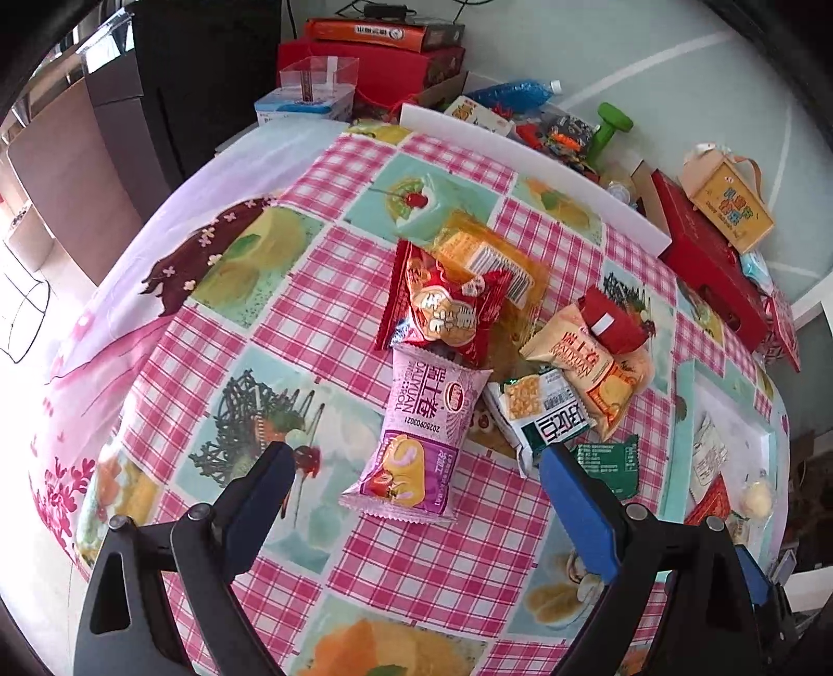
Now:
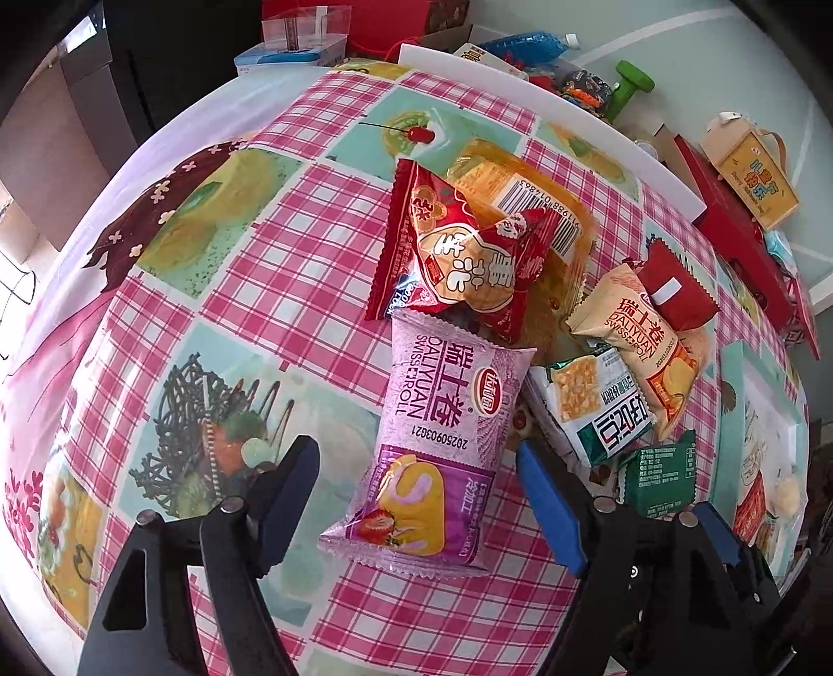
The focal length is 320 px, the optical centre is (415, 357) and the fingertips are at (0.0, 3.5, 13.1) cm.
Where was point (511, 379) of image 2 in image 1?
[471, 390]
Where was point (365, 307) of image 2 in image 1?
[374, 340]
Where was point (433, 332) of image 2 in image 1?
[420, 359]
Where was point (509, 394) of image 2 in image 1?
[469, 399]
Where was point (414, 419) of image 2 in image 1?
[406, 413]
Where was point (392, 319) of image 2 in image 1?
[393, 350]
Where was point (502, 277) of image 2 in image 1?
[466, 322]
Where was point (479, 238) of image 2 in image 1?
[449, 298]
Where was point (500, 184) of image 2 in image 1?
[471, 251]
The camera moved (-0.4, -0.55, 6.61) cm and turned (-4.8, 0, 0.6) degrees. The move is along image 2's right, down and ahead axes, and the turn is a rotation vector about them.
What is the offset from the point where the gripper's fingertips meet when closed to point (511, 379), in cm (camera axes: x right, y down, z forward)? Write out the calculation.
In image 1: (471, 390)
Lens distortion: small
With the camera's turn undone = (471, 390) rotated by (4.8, 0, -0.6) degrees = (471, 362)
Disparity in x = 471 - 511 = -40 px
Pixels from centre = 471 - 415 = 56 px
Depth = (focal length * move right - pixels from centre * move ahead) / disparity = (320 * (-0.4) - 56 * 6.61) / (-40) = (-128 - 370.16) / (-40) = -498.16 / (-40) = 12.5 cm
Right of the camera ≈ 3.9 cm
Down from the camera ≈ 0.9 cm
From the fingertips = (right, down, depth) - fingertips = (3.9, 0.9, 12.5) - (0.0, 3.5, 13.1) = (3.9, -2.6, -0.6) cm
Would closing now pinch that exact spot? no
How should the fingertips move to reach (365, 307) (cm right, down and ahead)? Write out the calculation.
In image 1: (374, 340)
Lens distortion: small
With the camera's turn undone = (374, 340) rotated by (4.8, 0, -0.6) degrees = (373, 313)
Disparity in x = 373 - 365 = 8 px, too small to triangulate
Depth ≈ 15.3 cm
Right of the camera = (x - centre x) * depth / focal length = (365 - 415) * 15.3 / 320 = -2.4 cm
Down from the camera = (y - centre y) * depth / focal length = (307 - 357) * 15.3 / 320 = -2.4 cm
From the fingertips = (right, down, depth) - fingertips = (-2.4, -2.4, 15.3) - (0.0, 3.5, 13.1) = (-2.4, -5.9, 2.2) cm
Would closing now pinch that exact spot? no
